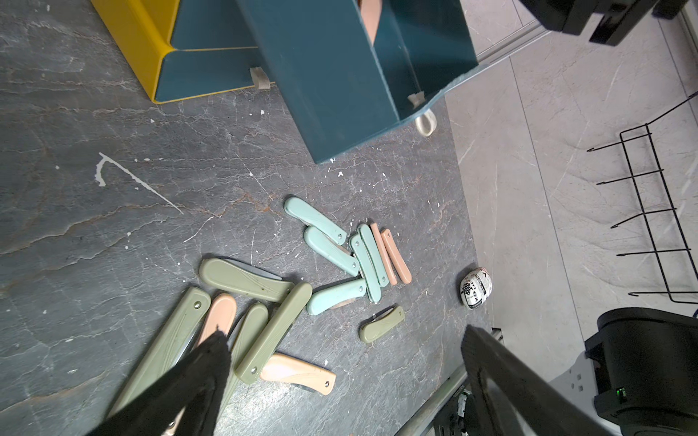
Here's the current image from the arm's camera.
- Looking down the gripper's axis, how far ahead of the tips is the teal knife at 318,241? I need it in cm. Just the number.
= 19
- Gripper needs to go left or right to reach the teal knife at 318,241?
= left
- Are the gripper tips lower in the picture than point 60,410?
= no
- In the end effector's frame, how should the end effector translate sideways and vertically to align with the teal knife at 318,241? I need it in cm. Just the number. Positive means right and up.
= (-4, -8)
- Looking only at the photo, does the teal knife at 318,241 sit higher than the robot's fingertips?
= yes
